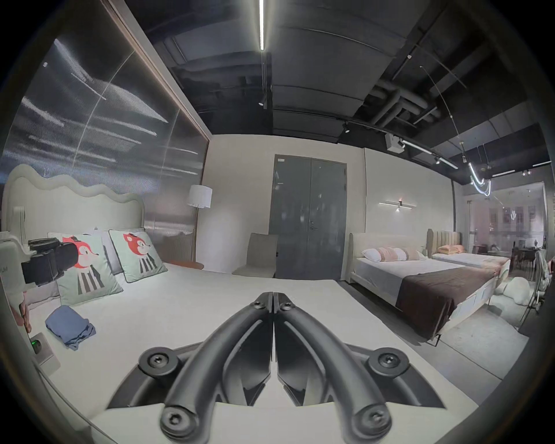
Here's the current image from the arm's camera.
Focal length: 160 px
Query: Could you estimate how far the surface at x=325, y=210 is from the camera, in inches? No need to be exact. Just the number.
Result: 117
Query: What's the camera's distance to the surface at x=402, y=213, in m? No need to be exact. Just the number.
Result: 2.98
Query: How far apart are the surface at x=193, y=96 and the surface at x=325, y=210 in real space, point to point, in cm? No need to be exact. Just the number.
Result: 386
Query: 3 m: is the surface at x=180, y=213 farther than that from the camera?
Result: No
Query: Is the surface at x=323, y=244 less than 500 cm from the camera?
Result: Yes
